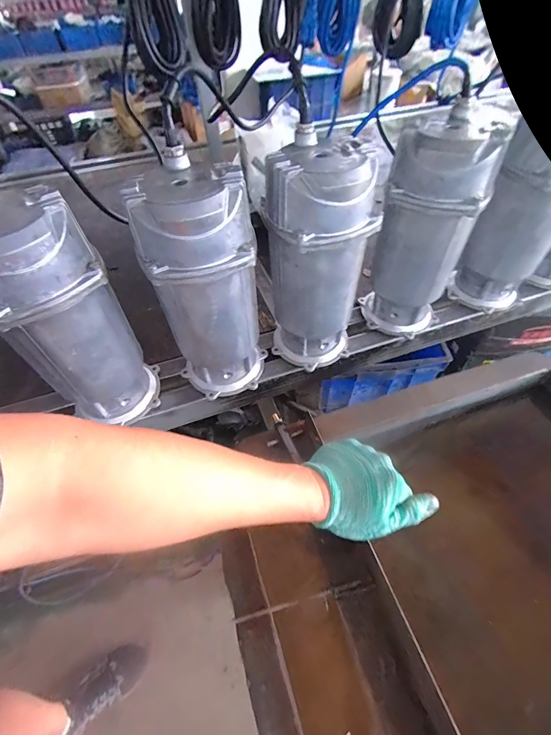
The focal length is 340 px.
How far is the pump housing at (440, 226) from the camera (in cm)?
49.9
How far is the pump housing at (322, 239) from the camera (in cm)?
46.4
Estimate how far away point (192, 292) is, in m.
0.38
